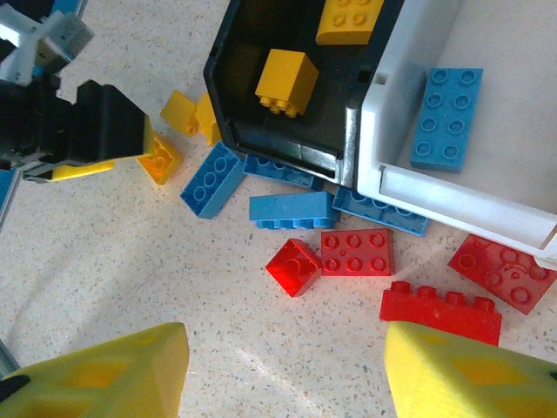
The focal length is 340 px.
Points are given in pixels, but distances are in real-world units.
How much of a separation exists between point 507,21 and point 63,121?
313 millimetres

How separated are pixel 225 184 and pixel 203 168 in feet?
0.097

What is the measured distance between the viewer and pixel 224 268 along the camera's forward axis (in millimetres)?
306

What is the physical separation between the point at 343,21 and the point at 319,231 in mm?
161

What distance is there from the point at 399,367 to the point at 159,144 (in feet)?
1.025

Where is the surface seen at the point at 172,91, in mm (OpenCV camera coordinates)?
(-115, -130, 365)

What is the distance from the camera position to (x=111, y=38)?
0.429m

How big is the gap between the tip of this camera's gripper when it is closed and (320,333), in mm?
178

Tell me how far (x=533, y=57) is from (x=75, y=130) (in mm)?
314

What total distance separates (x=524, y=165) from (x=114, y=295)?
0.387 m

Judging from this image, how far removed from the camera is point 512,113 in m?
0.217

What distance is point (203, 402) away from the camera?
299 millimetres

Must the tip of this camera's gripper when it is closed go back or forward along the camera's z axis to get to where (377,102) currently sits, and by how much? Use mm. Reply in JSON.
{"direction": "forward", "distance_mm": 86}

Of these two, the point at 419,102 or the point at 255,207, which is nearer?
the point at 419,102

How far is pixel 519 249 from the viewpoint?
0.184m

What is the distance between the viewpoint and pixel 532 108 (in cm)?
21.3

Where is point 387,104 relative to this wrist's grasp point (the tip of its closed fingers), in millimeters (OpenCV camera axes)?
(57, -93, 91)

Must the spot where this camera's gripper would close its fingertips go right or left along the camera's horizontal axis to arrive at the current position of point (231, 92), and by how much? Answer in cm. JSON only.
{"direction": "left", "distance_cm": 3.8}

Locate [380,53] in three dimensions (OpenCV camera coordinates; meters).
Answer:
(0.054, -0.086, 0.182)

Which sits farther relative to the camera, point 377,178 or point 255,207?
point 255,207

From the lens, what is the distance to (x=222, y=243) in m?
0.311

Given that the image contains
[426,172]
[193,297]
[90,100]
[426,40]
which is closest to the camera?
[426,40]

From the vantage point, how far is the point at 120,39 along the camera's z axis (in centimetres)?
42.0

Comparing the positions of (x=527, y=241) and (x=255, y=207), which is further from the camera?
(x=255, y=207)

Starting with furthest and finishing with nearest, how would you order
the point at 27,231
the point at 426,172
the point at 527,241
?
1. the point at 27,231
2. the point at 426,172
3. the point at 527,241

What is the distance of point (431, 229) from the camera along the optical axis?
23.2 cm

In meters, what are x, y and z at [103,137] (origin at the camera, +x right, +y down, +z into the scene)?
(-0.129, -0.055, 0.247)
